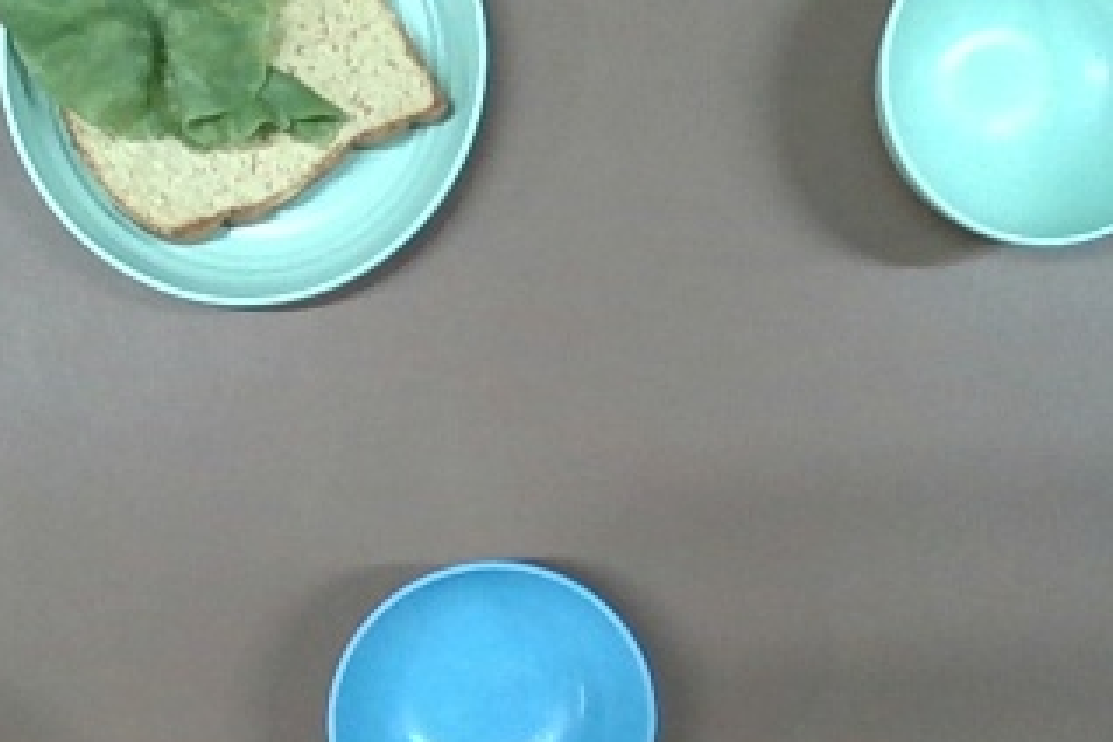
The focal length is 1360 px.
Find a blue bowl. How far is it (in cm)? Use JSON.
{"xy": [495, 687], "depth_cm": 60.2}
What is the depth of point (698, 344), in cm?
58.9
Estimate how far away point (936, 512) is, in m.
0.598
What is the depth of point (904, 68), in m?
0.545
